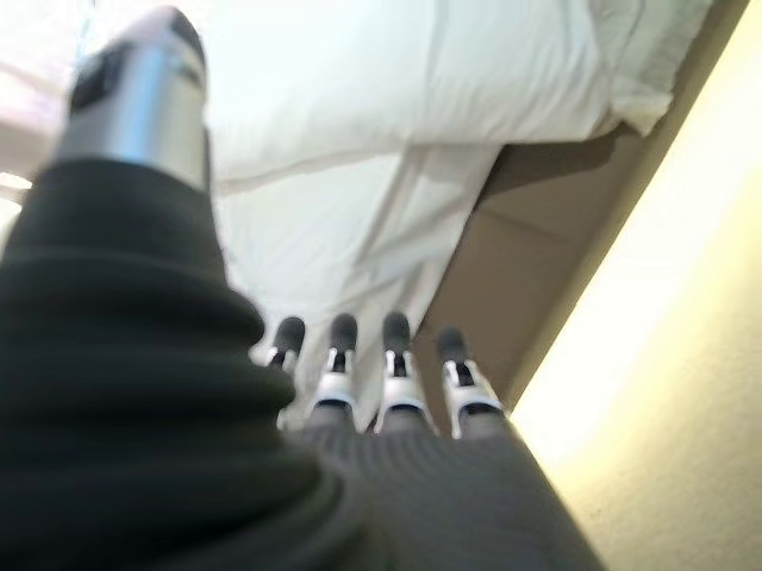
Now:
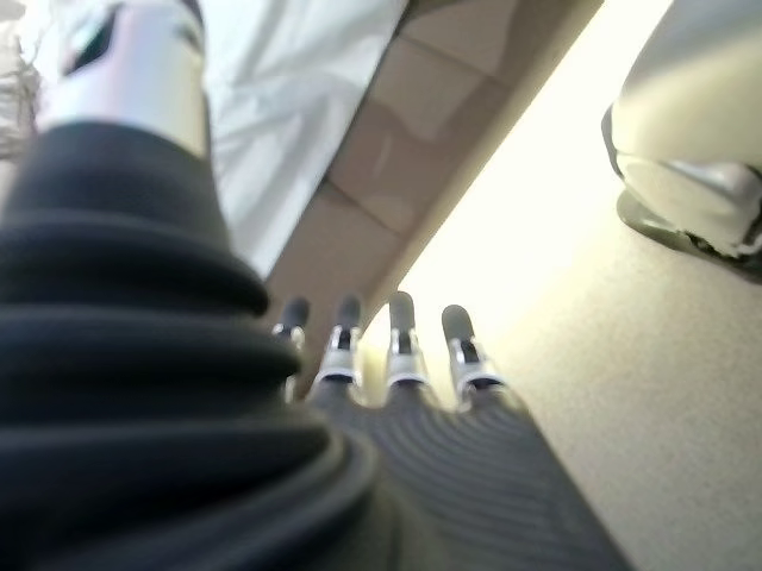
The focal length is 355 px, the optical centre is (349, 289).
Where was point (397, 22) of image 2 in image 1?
[478, 199]
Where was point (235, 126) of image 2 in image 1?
[354, 286]
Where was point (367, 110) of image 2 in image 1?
[458, 263]
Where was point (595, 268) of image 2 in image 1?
[717, 403]
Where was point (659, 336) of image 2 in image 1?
out of view
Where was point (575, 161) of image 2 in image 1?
[672, 294]
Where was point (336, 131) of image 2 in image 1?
[432, 281]
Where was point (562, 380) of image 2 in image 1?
[699, 529]
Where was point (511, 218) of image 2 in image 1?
[612, 348]
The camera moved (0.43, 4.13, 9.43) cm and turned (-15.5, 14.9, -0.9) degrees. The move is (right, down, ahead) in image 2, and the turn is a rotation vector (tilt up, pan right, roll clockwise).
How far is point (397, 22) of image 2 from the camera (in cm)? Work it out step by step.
Match in image 1: (478, 199)
Lens distortion: small
Corrected for the turn = (478, 199) rotated by (15.5, -14.9, 0.9) degrees = (391, 97)
Shift in y = 97 - 22 = 75 px
Pixels from centre = 97 - 289 = -192 px
Depth = (focal length × move down - pixels from centre × move ahead) / shift = (355 × 4.13 - (-192) × 9.43) / 75 = (1466.15 - (-1810.56)) / 75 = 3276.71 / 75 = 43.7 cm
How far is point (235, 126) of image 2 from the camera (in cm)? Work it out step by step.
Match in image 1: (354, 286)
Lens distortion: small
Corrected for the turn = (354, 286) rotated by (15.5, -14.9, 0.9) degrees = (258, 184)
Shift in y = 184 - 126 = 58 px
Pixels from centre = 184 - 289 = -105 px
Depth = (focal length × move down - pixels from centre × move ahead) / shift = (355 × 4.13 - (-105) × 9.43) / 58 = (1466.15 - (-990.15)) / 58 = 2456.3 / 58 = 42.4 cm
